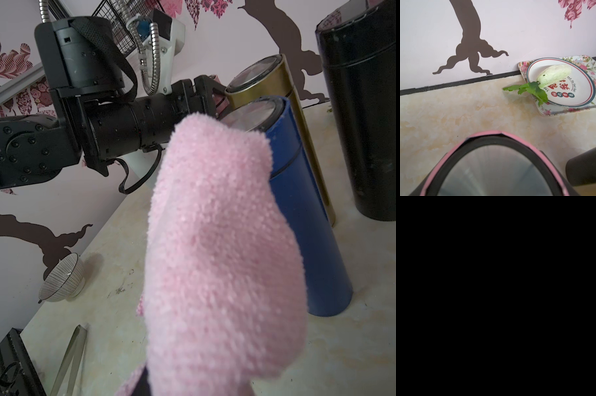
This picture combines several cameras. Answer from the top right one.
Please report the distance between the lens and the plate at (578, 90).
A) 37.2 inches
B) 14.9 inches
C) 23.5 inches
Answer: B
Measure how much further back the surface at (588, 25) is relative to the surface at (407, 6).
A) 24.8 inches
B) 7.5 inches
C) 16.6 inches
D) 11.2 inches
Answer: B
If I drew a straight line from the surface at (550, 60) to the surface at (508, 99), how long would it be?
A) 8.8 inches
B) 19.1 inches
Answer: A
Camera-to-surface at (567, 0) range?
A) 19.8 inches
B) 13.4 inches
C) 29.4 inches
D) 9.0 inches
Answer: B
